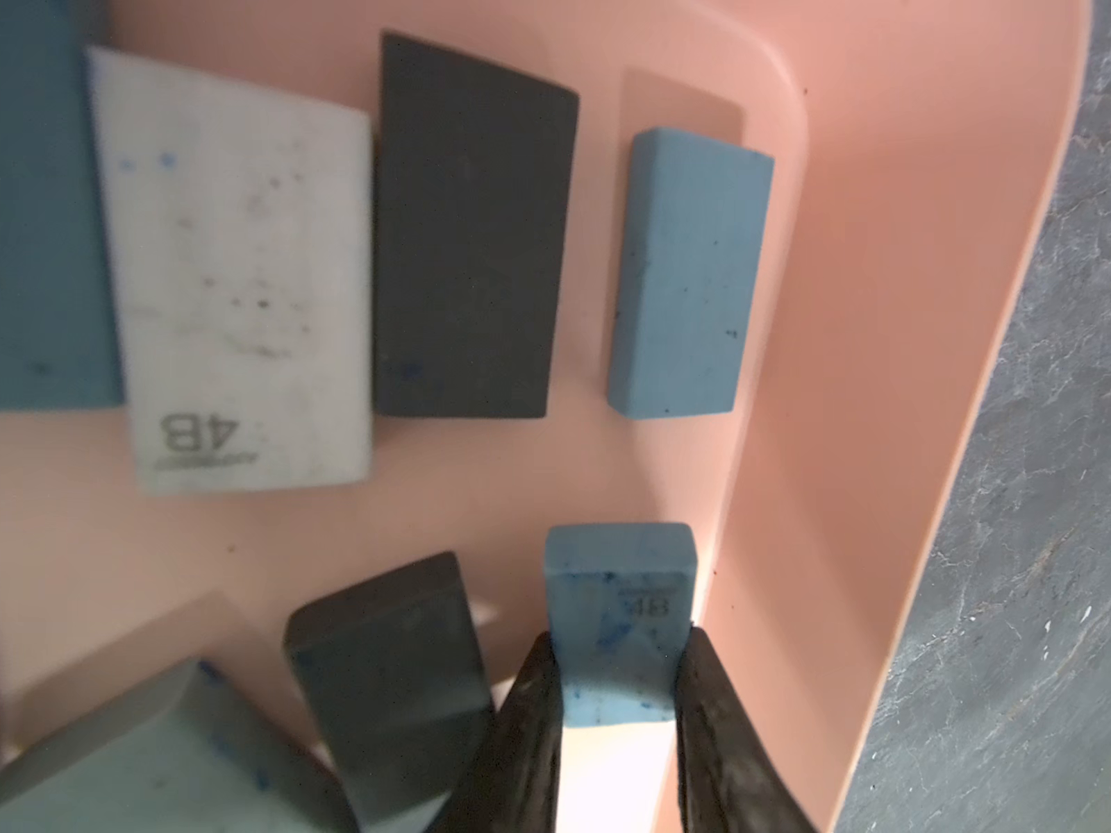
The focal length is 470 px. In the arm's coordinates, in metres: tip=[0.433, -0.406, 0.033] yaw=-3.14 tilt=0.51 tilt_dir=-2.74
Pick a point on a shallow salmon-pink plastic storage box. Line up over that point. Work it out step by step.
Shallow salmon-pink plastic storage box: pixel (907, 105)
Where the gripper would land: (621, 662)
Gap right in the picture ≈ 0.041 m
Gap up in the picture ≈ 0.095 m
Picture right, in the arm's axes = (cos(yaw), sin(yaw)) = (cos(-3.14), sin(-3.14)) = (-1.000, -0.002)
Picture up, in the arm's axes = (-sin(yaw), cos(yaw)) = (0.002, -1.000)
Move = gap right * picture right + gap up * picture up = 0.041 * (-1.000, -0.002) + 0.095 * (0.002, -1.000) = (-0.041, -0.095) m
Target = tip + move = (0.433, -0.406) + (-0.041, -0.095) = (0.392, -0.501) m
Length of the move = sqrt((-0.041)^2 + (-0.095)^2) = 0.103 m
Lined up before the move (within 0.02 m)? 0.103 >= 0.02, so no
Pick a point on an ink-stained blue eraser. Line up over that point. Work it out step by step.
Ink-stained blue eraser: pixel (176, 759)
Where the gripper would land: (621, 662)
Gap right in the picture ≈ -0.066 m
Gap up in the picture ≈ 0.017 m, ignoring height (the point only appears below the landing spot because of the viewpoint)
Picture right, in the arm's axes = (cos(yaw), sin(yaw)) = (cos(-3.14), sin(-3.14)) = (-1.000, -0.002)
Picture up, in the arm's axes = (-sin(yaw), cos(yaw)) = (0.002, -1.000)
Move = gap right * picture right + gap up * picture up = -0.066 * (-1.000, -0.002) + 0.017 * (0.002, -1.000) = (0.066, -0.017) m
Target = tip + move = (0.433, -0.406) + (0.066, -0.017) = (0.499, -0.423) m
Length of the move = sqrt(0.066^2 + (-0.017)^2) = 0.068 m
Lined up before the move (within 0.02 m)? 0.068 >= 0.02, so no
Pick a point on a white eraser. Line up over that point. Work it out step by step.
White eraser: pixel (236, 169)
Where the gripper would land: (621, 662)
Gap right in the picture ≈ -0.047 m
Gap up in the picture ≈ 0.083 m
Picture right, in the arm's axes = (cos(yaw), sin(yaw)) = (cos(-3.14), sin(-3.14)) = (-1.000, -0.002)
Picture up, in the arm's axes = (-sin(yaw), cos(yaw)) = (0.002, -1.000)
Move = gap right * picture right + gap up * picture up = -0.047 * (-1.000, -0.002) + 0.083 * (0.002, -1.000) = (0.047, -0.083) m
Target = tip + move = (0.433, -0.406) + (0.047, -0.083) = (0.480, -0.489) m
Length of the move = sqrt(0.047^2 + (-0.083)^2) = 0.095 m
Lined up before the move (within 0.02 m)? 0.095 >= 0.02, so no
